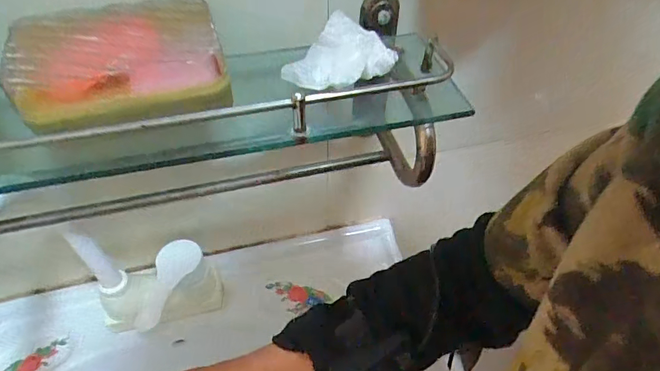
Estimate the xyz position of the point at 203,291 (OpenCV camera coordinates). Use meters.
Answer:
(-0.156, 0.131, 0.520)

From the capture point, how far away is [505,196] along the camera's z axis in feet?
2.032

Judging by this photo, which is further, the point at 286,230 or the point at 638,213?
the point at 286,230

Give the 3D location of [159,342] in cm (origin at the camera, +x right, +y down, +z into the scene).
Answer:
(-20.9, 19.3, 51.7)

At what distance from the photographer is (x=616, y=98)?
56.2cm

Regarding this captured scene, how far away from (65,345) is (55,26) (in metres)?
0.396

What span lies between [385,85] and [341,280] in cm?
37.2

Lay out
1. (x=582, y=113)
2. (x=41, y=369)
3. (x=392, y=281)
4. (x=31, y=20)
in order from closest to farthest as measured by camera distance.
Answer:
1. (x=31, y=20)
2. (x=392, y=281)
3. (x=41, y=369)
4. (x=582, y=113)

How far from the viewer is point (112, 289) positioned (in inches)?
18.25

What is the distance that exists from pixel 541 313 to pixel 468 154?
384 mm

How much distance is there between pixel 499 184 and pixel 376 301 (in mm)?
346

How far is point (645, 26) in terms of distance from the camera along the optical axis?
0.504 metres

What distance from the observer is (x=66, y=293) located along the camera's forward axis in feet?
1.774

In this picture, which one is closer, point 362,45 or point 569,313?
point 569,313

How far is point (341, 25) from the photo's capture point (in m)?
0.326

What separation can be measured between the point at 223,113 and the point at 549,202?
8.10 inches

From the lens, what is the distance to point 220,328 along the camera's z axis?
527 mm

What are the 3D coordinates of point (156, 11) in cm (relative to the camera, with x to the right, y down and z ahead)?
(-12.2, -12.3, 30.5)

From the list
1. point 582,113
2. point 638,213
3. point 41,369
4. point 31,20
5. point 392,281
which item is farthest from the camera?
point 582,113

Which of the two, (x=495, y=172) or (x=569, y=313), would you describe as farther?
(x=495, y=172)

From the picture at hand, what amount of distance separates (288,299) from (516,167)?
0.372 m

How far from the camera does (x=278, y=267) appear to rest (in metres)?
0.580

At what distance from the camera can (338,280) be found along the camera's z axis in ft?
1.946
